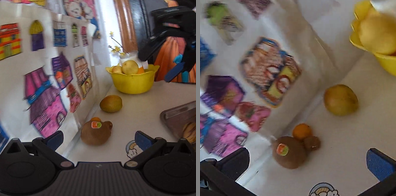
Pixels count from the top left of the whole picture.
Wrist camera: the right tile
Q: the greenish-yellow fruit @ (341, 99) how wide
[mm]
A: 56 millimeters
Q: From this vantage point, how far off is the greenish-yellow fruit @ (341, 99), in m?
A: 0.290 meters
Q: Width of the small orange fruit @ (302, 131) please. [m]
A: 0.037 meters
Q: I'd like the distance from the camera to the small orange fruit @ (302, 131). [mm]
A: 320 millimeters
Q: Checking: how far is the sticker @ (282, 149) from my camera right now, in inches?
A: 11.7 inches
